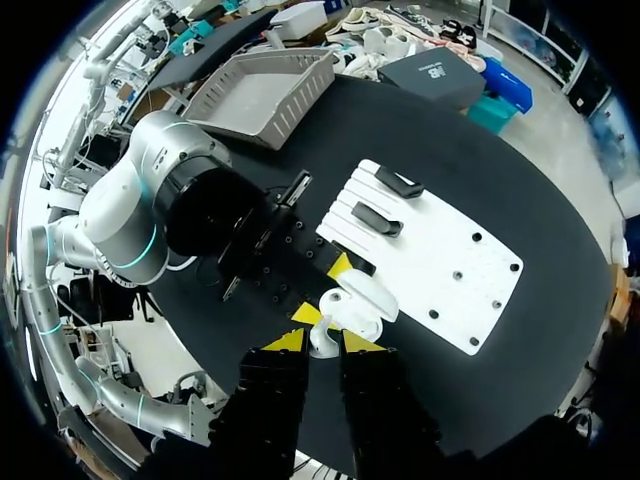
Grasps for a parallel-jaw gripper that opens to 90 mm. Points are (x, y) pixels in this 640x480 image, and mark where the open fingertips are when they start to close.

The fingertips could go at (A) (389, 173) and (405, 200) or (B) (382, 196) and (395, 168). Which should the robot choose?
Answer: B

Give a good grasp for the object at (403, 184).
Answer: [[370, 177], [427, 194]]

